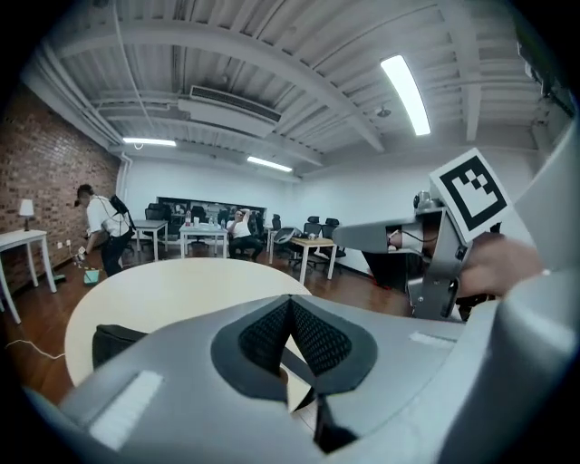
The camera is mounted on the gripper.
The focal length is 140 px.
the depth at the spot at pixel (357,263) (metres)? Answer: 2.86 m
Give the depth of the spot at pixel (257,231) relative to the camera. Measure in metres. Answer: 4.41 m
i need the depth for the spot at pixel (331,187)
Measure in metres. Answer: 3.51 m
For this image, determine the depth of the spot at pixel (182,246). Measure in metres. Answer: 1.82 m
